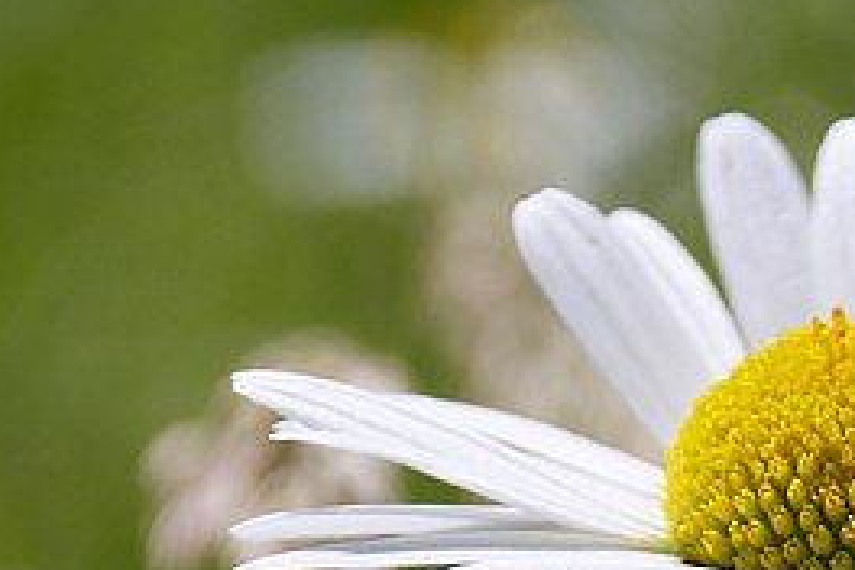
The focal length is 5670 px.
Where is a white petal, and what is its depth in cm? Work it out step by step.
Position in the image: (471, 448)
Endpoints: (238, 383), (665, 506)
Span in the image = √((665 − 238)² + (506 − 383)²) = 444 px
True span ≈ 1.7 cm
Depth = focal length × true span ÷ span in the image = 5670 × 1.7 ÷ 444 = 21.7 cm
